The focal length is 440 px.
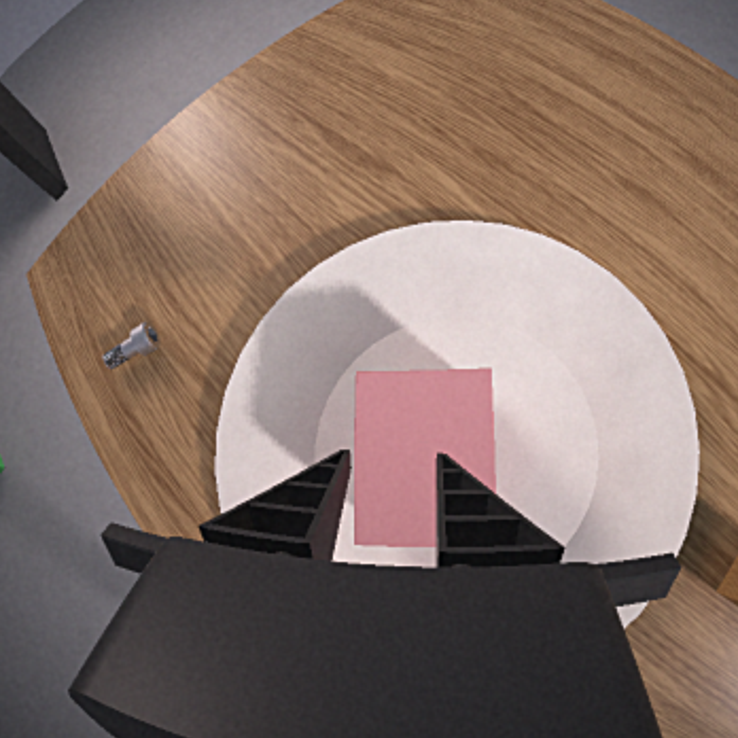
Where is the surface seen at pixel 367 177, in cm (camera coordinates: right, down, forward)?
(-0.3, -12.0, 26.0)

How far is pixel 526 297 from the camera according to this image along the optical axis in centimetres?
21.3

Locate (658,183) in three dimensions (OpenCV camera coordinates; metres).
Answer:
(0.184, -0.116, 0.221)

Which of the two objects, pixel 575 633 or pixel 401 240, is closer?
pixel 575 633

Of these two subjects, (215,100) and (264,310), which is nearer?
(264,310)

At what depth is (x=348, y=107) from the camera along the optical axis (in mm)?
280

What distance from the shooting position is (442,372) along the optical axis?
0.539ft

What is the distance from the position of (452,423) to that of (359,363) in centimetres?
8.1

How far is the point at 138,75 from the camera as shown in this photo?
5.226 feet

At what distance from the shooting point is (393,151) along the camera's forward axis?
0.859ft

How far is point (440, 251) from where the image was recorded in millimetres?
225

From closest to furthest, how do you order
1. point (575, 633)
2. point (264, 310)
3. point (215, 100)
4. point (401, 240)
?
point (575, 633)
point (401, 240)
point (264, 310)
point (215, 100)

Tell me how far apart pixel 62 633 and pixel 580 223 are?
169.9cm

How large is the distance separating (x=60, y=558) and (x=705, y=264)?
1632mm

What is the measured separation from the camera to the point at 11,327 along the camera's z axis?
4.445 ft

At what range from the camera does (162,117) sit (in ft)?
4.728

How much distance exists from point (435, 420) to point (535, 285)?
10.1cm
